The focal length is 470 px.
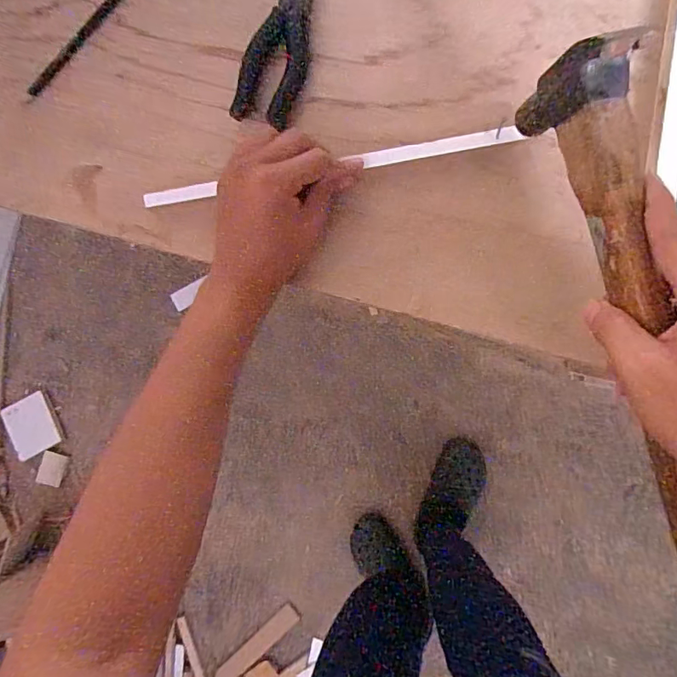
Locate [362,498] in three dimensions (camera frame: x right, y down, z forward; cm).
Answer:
(5.3, 36.2, 108.8)

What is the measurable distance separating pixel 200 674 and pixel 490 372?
94.3 cm

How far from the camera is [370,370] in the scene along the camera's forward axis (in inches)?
43.63

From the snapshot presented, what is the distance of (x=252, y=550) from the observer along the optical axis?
1.109 m

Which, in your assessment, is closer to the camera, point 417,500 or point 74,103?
point 74,103

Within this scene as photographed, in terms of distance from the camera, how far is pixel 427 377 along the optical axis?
3.535 ft

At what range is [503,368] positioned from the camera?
3.447ft

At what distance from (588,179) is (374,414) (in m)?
0.886

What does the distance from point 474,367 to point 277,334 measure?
455 mm

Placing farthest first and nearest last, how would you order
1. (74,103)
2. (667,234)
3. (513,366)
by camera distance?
(513,366), (74,103), (667,234)

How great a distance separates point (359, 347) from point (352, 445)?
0.751 feet

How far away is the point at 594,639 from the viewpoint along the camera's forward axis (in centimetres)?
104.2

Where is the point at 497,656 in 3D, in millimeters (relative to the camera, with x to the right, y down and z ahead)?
(215, 430, 662)

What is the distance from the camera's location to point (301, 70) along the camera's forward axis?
14.35 inches

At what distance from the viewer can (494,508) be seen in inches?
41.66

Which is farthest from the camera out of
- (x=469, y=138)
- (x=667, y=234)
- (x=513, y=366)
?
(x=513, y=366)

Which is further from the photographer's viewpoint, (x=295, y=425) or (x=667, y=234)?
(x=295, y=425)

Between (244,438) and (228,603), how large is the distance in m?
0.371

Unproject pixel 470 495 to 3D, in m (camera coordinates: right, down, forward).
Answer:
(0.290, 0.345, 1.064)

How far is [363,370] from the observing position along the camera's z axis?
1.111 meters

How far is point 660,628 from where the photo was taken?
105.7cm

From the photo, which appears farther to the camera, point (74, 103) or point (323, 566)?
point (323, 566)

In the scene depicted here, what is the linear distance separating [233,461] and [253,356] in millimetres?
249
